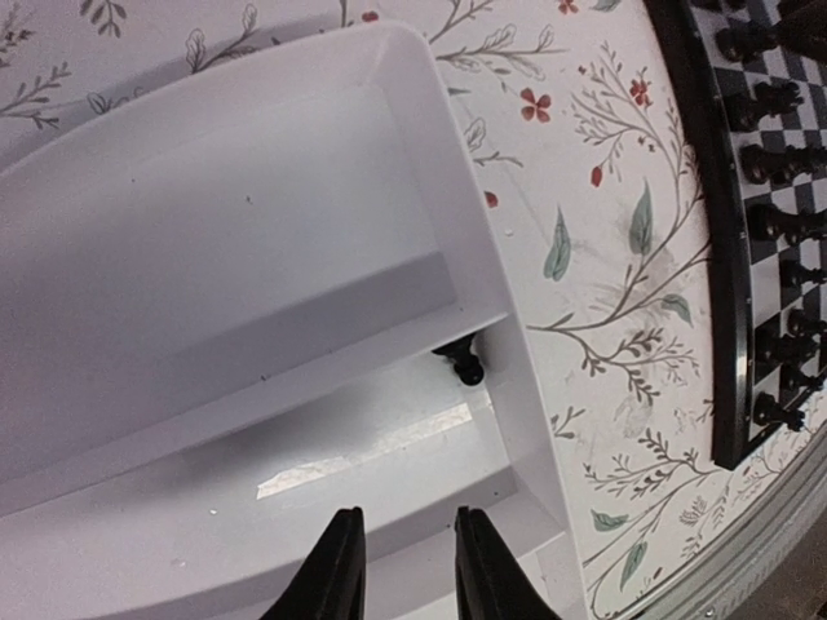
**What's the lateral misalignment of the pawn at (x=768, y=412) relative to the jaws? A rough figure will do. Answer in a sentence.**
Relative to the jaws, the side-to-side position of the pawn at (x=768, y=412) is 19 centimeters right.

**Say the depth of the pawn at (x=768, y=412). A rough figure will do. Answer in a sentence.**
The distance from the camera to the pawn at (x=768, y=412) comes out to 17 centimeters.

